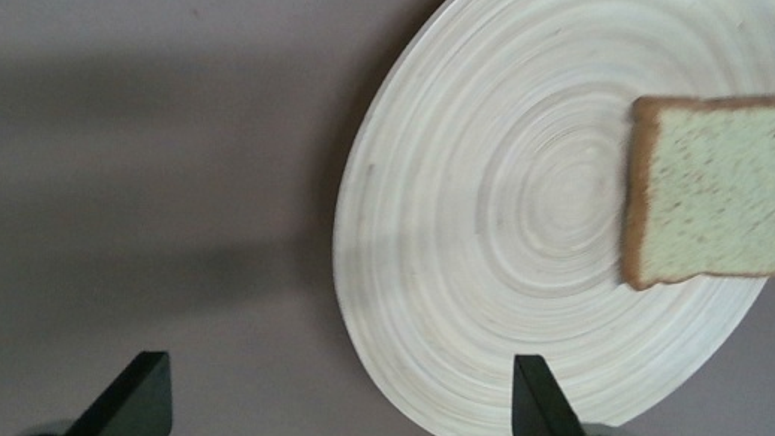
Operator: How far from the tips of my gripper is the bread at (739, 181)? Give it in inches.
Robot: ~10.8 inches
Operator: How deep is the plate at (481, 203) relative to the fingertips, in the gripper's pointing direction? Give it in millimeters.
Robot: ~143 millimeters
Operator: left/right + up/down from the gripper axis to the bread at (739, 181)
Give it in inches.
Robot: 8.5 inches right and 1.1 inches up
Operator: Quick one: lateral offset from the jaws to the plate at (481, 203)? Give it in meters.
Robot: 0.063 meters right
